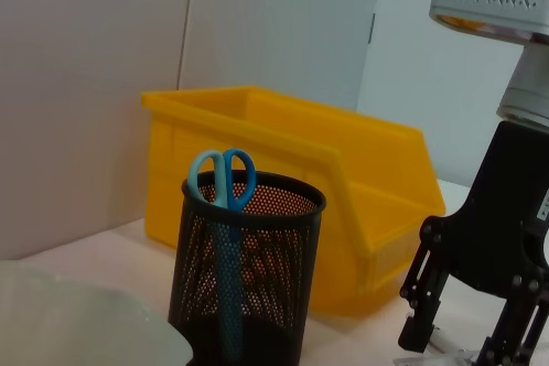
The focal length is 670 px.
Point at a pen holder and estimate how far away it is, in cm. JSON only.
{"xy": [245, 272], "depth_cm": 35.7}
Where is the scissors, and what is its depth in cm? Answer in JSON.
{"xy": [223, 182], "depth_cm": 39.0}
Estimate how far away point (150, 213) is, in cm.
54.8
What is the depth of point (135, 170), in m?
0.574
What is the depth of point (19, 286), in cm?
34.8
